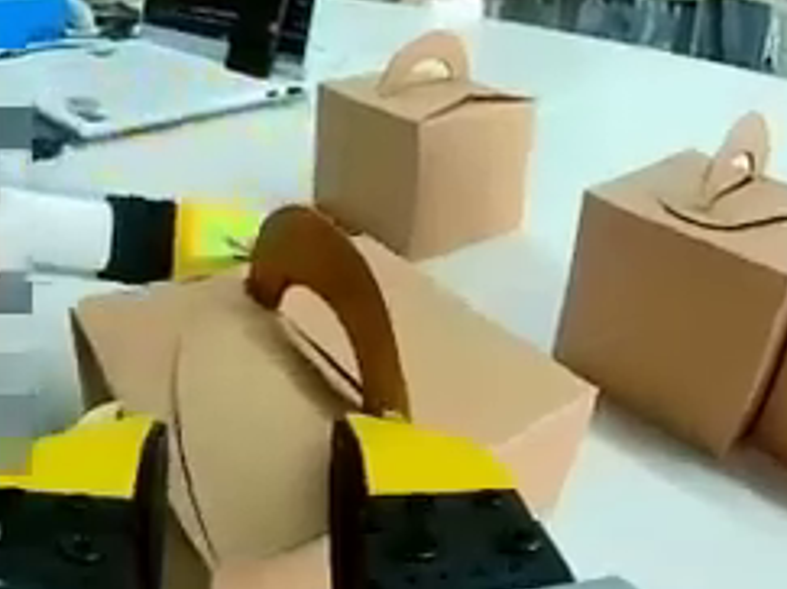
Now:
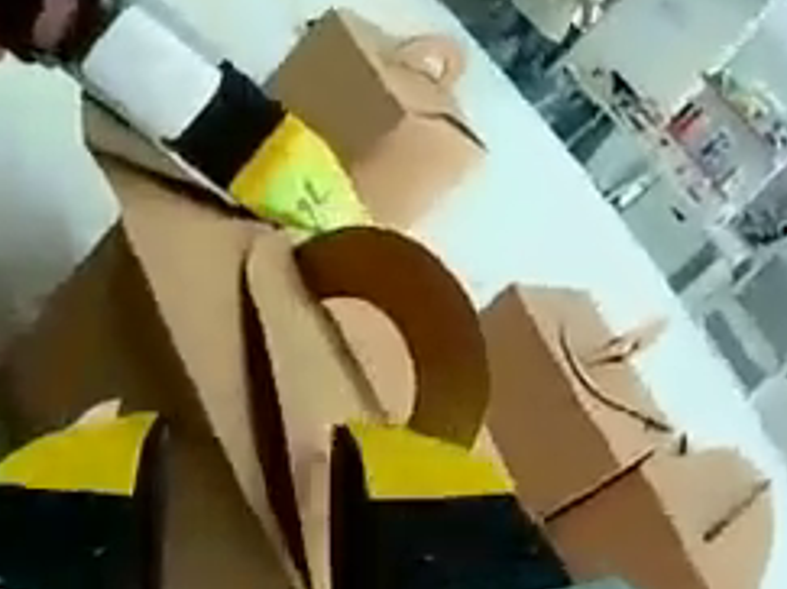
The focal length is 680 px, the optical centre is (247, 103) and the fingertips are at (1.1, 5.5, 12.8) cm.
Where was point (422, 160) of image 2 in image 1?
[478, 149]
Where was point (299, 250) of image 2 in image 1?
[249, 283]
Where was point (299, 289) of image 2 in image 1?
[262, 314]
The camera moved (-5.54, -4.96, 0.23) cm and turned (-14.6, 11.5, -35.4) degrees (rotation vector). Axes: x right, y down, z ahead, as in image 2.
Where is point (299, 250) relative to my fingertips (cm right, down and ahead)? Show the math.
Match in image 1: (249, 283)
Lens distortion: small
Corrected for the turn = (249, 283) rotated by (14.6, -11.5, 35.4) degrees = (67, 45)
Shift in x = 67 - 299 = -232 px
Pixels from centre = 67 - 247 = -180 px
Depth = (focal length * move right - pixels from centre * move ahead) / shift = (680 * (-5.54) - (-180) * 0.23) / (-232) = (-3767.2 - (-41.4)) / (-232) = -3725.8 / (-232) = 16.1 cm
Right of the camera = (x - centre x) * depth / focal length = (299 - 247) * 16.1 / 680 = 1.2 cm
Down from the camera = (y - centre y) * depth / focal length = (250 - 103) * 16.1 / 680 = 3.5 cm
From the fingertips = (right, down, depth) - fingertips = (1.2, 3.5, 16.1) - (1.1, 5.5, 12.8) = (0.1, -2.0, 3.3) cm
Between the fingers? no
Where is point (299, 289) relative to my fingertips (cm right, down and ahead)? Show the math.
Match in image 1: (262, 314)
Lens distortion: small
Corrected for the turn = (262, 314) rotated by (14.6, -11.5, 35.4) degrees = (61, 77)
Shift in x = 61 - 299 = -238 px
Pixels from centre = 61 - 247 = -186 px
Depth = (focal length * move right - pixels from centre * move ahead) / shift = (680 * (-5.54) - (-186) * 0.23) / (-238) = (-3767.2 - (-42.78)) / (-238) = -3724.42 / (-238) = 15.6 cm
Right of the camera = (x - centre x) * depth / focal length = (299 - 247) * 15.6 / 680 = 1.2 cm
Down from the camera = (y - centre y) * depth / focal length = (289 - 103) * 15.6 / 680 = 4.3 cm
From the fingertips = (right, down, depth) - fingertips = (1.2, 4.3, 15.6) - (1.1, 5.5, 12.8) = (0.1, -1.2, 2.8) cm
Between the fingers? no
